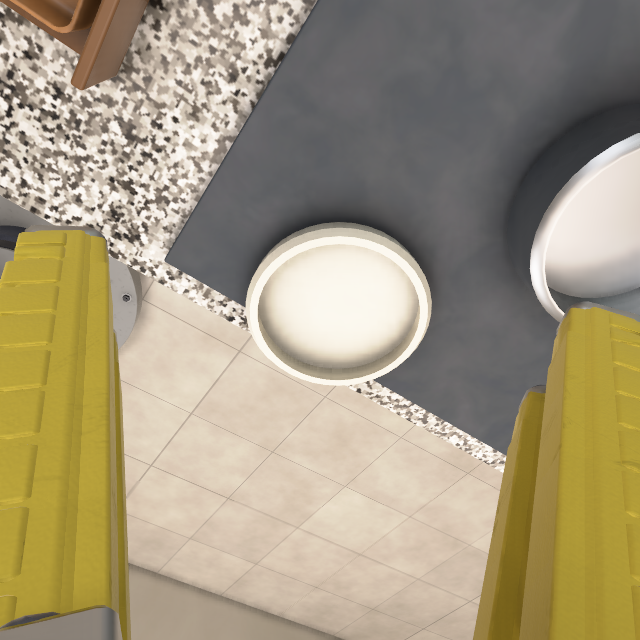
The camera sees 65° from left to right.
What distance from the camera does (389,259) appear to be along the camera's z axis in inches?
15.28

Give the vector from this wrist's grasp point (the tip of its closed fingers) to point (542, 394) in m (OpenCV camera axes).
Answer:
(0.063, 0.019, 0.002)

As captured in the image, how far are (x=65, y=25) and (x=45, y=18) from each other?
0.038 ft

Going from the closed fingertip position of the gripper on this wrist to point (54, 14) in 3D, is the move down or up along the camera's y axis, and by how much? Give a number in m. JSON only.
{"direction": "up", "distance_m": 0.184}

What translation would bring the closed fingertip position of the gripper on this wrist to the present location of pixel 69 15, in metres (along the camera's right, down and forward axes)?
(-0.157, -0.189, 0.161)

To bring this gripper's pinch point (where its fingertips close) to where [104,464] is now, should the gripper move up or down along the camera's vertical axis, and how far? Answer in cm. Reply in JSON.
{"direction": "down", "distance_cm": 1.8}

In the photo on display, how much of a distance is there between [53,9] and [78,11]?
3.5 cm

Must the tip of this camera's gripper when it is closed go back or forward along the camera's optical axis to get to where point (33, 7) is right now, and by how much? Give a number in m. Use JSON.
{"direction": "forward", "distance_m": 0.139}

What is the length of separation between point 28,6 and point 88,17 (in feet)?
0.10

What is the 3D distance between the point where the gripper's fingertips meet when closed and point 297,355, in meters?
0.30

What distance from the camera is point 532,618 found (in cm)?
7.0

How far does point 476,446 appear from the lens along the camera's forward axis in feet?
1.74

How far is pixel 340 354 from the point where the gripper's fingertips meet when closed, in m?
0.29

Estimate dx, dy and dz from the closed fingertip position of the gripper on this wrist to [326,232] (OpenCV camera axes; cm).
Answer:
(0.2, -6.5, 21.4)

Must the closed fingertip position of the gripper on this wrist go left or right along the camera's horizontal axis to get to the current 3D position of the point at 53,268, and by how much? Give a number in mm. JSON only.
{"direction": "left", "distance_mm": 61}

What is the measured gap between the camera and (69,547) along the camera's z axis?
61 mm

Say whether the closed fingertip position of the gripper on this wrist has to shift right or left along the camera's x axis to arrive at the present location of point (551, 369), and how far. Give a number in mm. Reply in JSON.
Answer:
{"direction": "right", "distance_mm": 54}

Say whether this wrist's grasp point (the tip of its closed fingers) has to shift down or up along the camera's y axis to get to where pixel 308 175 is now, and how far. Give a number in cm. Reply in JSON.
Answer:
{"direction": "up", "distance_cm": 10.6}

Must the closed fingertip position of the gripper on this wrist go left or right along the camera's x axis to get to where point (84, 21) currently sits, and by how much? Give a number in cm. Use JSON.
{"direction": "left", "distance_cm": 14.2}

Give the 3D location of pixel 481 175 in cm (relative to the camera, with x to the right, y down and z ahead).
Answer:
(11.5, -10.3, 35.7)
